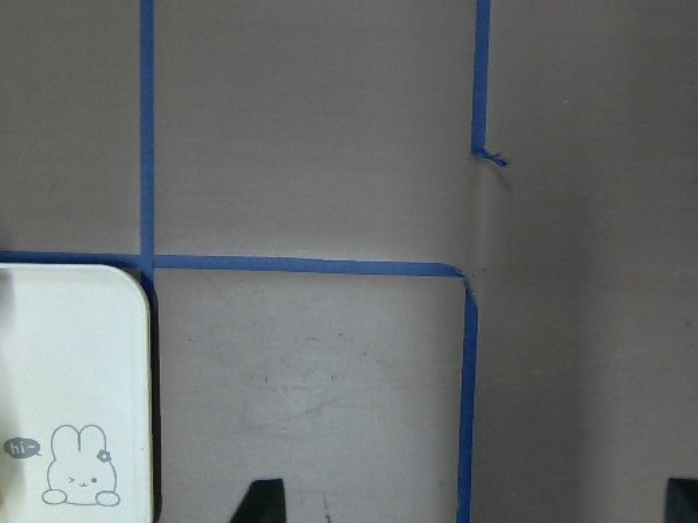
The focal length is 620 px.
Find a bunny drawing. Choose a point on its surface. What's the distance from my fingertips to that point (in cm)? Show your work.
Where the fingertips would meet: pixel (481, 491), depth ~ 16.0 cm
Bunny drawing: pixel (79, 467), depth ~ 47.2 cm
Forward = object depth - fingertip depth = 47.2 - 16.0 = 31.2 cm
Right of the fingertips ~ -28.1 cm
Down from the fingertips ~ 9.4 cm
Distance = sqrt(forward**2 + right**2 + down**2) = sqrt(31.2**2 + (-28.1)**2 + 9.4**2) = 43.0 cm
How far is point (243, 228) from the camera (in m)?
0.46
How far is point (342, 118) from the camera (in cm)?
45.1
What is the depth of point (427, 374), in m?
0.47
